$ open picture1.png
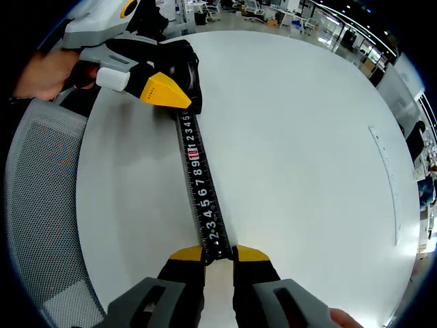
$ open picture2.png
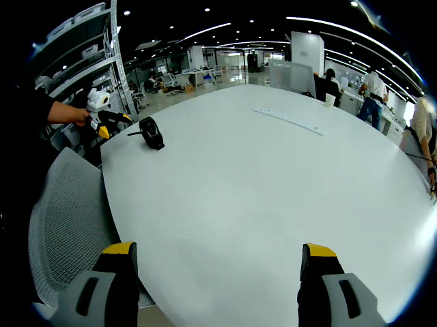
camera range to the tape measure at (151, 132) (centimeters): 38.1
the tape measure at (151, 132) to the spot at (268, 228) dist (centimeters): 38.9
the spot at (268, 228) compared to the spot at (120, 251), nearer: spot at (120, 251)
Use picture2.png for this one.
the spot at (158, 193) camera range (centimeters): 26.9
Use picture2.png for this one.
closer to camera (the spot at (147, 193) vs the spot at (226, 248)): spot at (226, 248)
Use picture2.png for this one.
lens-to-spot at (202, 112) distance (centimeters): 53.9
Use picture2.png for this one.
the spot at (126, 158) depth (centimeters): 38.0
